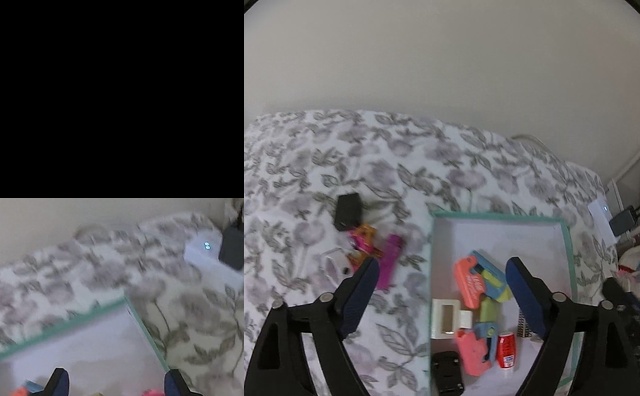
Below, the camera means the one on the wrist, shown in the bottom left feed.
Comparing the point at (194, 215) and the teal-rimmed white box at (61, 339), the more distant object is the point at (194, 215).
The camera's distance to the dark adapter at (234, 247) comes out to 27.5 centimetres.
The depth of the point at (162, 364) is 24.0 centimetres.
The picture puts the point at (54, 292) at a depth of 36.2 centimetres.
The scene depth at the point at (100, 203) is 43.1 centimetres.
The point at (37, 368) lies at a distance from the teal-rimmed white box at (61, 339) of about 5.6 centimetres.
